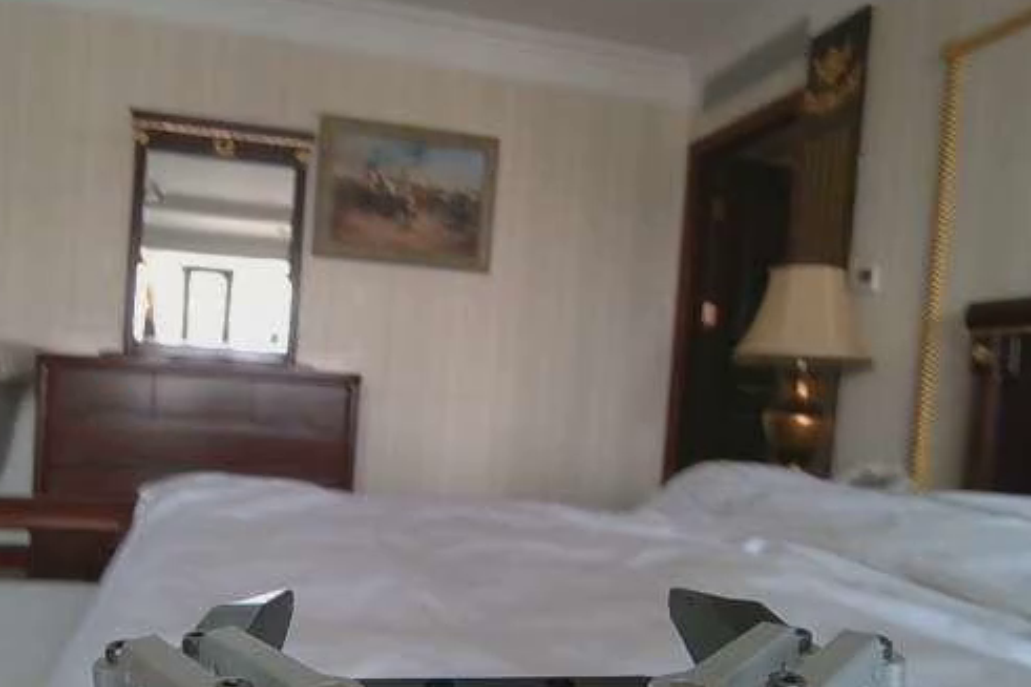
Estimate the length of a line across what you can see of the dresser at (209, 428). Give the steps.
Actual size: about 114.0 cm
Endpoints: (37, 424), (356, 433)
Size in pixels = sqrt((356 - 37)^2 + (433 - 424)^2) = 319 px
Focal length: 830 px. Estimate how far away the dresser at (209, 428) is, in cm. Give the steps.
Distance from the camera = focal length * actual size / size in pixels = 830 * 114.0 / 319 = 296.6 cm
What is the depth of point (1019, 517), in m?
1.188
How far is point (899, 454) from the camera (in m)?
2.580
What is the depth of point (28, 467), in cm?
329.1
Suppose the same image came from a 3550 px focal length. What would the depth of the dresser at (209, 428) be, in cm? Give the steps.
Distance from the camera = focal length * actual size / size in pixels = 3550 * 114.0 / 319 = 1268.7 cm
